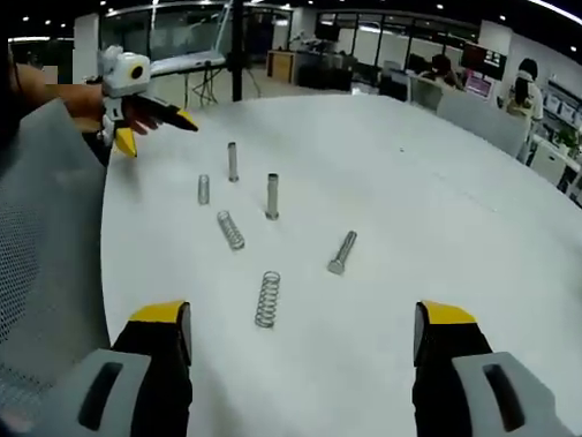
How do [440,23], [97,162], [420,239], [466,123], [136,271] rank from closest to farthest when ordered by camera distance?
[136,271] → [420,239] → [97,162] → [466,123] → [440,23]

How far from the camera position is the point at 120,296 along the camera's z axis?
188mm

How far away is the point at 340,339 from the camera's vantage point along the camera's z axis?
0.596 feet

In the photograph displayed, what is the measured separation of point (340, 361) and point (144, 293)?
0.185 meters

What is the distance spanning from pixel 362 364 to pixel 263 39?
586.2cm

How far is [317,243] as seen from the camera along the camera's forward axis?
0.266 m

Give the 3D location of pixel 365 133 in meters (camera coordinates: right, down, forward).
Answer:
(0.187, -0.211, 0.565)

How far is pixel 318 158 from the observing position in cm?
42.8

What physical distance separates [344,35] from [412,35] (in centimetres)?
156.3

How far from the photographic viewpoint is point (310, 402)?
0.140 metres

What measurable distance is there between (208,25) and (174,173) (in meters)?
4.843

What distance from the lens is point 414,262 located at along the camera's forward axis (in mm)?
249

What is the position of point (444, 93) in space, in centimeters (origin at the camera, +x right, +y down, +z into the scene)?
(73.7, -58.3, 89.1)

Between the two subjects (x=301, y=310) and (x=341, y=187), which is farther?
(x=341, y=187)

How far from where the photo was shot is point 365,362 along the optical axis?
0.541 ft

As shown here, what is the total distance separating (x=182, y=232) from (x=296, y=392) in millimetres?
207

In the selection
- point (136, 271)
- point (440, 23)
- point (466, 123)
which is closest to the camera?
point (136, 271)

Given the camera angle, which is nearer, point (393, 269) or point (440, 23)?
point (393, 269)

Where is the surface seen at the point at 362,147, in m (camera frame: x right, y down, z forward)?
(0.152, -0.151, 0.490)

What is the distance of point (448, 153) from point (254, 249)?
568 millimetres

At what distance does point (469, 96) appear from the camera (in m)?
0.786

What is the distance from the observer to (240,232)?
0.273 meters

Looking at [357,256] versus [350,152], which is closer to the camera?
[357,256]
